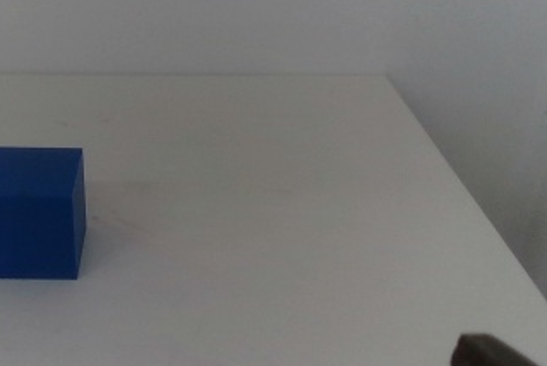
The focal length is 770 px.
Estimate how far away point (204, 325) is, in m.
0.379
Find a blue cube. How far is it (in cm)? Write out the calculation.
Pixel: (26, 213)
Edge pixels: (26, 148), (26, 279)
Span in pixels = 279 - 148 = 131 px
Real span ~ 6.9 cm
Distance = focal length * real span / span in pixels = 770 * 6.9 / 131 = 40.6 cm
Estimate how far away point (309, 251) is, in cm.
43.6
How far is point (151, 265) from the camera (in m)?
0.421
